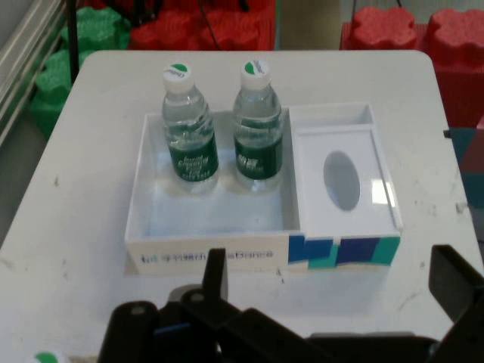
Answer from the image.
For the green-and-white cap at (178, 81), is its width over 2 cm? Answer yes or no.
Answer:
yes
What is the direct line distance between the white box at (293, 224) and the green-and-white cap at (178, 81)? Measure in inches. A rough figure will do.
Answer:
approximately 9 in
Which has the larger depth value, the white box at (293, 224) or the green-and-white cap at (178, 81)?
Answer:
the white box
